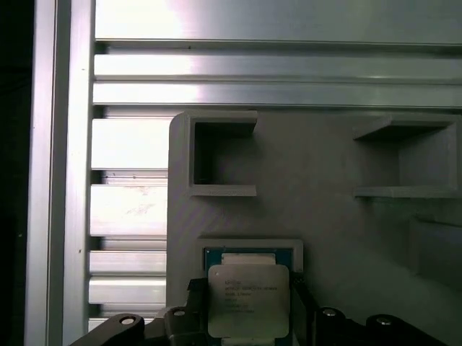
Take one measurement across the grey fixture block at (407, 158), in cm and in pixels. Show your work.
True size ~ 3.8 cm
Edges: (407, 114), (407, 197)
Size in the image = 197 - 114 = 83 px
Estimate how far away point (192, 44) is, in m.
0.176
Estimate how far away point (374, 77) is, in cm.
17.6
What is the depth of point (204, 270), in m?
0.150
